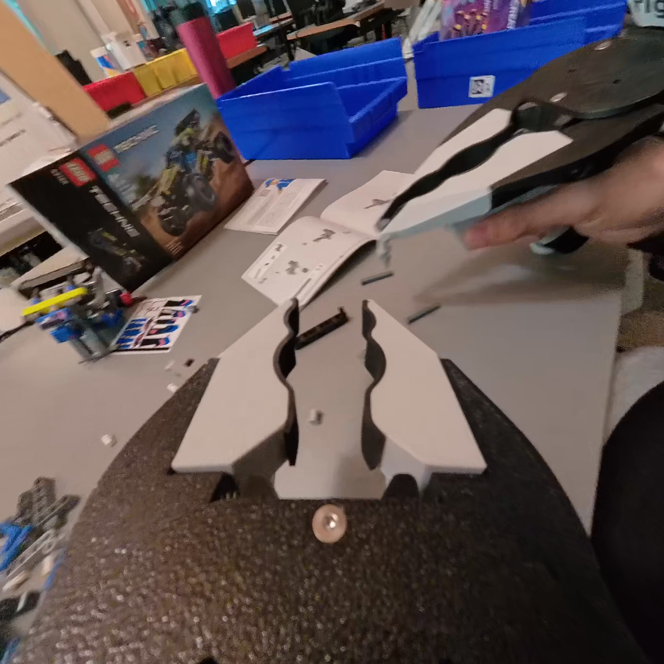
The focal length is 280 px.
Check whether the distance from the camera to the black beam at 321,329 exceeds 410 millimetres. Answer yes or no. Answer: No.
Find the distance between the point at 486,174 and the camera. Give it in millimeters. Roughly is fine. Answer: Approximately 154 millimetres.
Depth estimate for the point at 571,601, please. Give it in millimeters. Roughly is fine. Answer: The point at 571,601 sits about 43 millimetres away.
